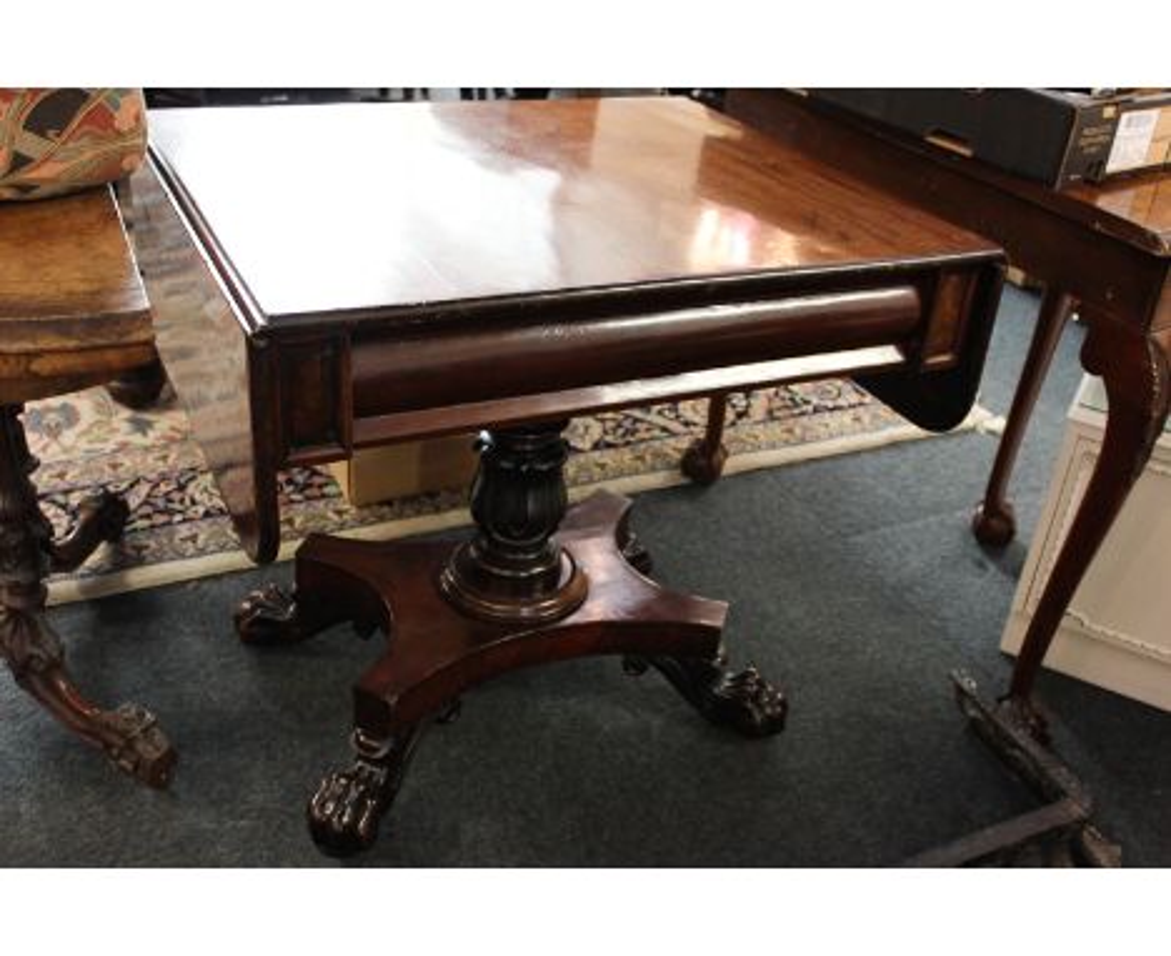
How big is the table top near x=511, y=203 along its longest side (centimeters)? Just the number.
89.8
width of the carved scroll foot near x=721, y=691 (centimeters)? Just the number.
8.4
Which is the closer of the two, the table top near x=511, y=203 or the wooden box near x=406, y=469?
table top
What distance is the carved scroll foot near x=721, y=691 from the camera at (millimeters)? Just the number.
2428
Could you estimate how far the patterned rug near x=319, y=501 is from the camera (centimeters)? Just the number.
284.8
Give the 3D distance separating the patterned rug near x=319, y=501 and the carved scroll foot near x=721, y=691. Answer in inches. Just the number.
30.0
